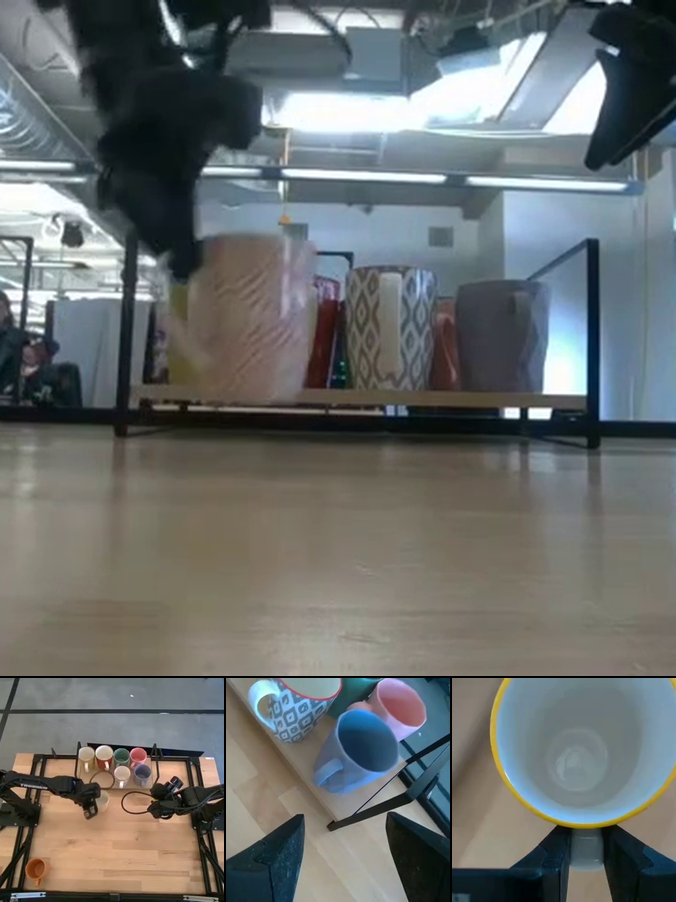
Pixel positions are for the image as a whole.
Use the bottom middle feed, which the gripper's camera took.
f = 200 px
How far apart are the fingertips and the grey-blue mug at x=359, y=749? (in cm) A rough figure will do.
20
